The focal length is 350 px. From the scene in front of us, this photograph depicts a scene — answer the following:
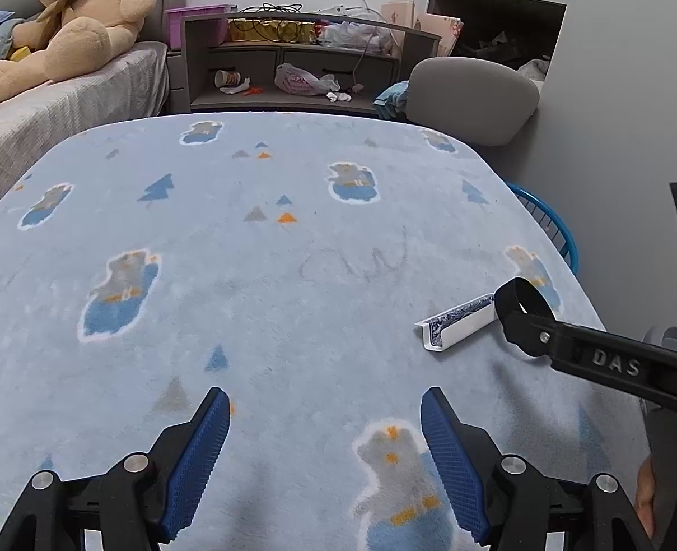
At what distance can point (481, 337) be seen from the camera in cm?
22.5

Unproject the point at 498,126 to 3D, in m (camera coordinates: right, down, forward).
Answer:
(0.410, -0.393, 0.763)

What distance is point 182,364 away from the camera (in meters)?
0.179

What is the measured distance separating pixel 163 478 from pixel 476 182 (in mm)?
446

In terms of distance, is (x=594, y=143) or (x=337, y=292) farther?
(x=594, y=143)

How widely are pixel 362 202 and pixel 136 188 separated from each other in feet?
0.756

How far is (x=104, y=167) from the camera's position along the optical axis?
0.338m

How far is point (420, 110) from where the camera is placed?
76.2cm

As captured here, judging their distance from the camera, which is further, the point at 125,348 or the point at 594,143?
the point at 594,143

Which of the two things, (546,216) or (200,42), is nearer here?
(546,216)

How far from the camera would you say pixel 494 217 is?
0.352 m

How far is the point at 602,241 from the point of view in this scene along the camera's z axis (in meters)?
0.580

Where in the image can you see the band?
(466, 323)

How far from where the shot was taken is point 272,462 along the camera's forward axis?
14.8 centimetres

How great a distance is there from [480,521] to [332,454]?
0.110m

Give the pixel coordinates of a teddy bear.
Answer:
[71,10]

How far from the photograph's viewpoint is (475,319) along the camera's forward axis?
0.696 ft

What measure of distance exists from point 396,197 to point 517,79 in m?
0.606

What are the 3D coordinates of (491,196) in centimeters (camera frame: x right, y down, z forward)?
(18.8, -10.1, 38.9)
